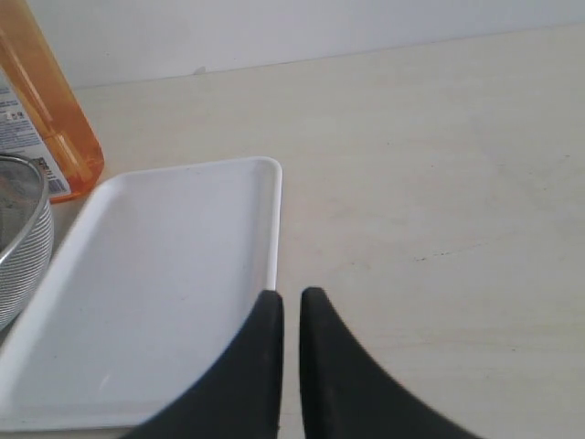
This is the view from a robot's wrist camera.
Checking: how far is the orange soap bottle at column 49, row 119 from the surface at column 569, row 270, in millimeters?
~449 mm
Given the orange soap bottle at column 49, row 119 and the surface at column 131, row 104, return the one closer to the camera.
Going with the orange soap bottle at column 49, row 119.
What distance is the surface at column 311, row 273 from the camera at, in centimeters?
Approximately 34.6 cm.
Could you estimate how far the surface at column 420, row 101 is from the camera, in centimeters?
The camera is 52.2 cm from the surface at column 420, row 101.
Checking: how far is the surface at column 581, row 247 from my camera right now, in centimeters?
32.1 cm.
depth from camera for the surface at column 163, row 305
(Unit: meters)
I'd estimate 0.347 m.
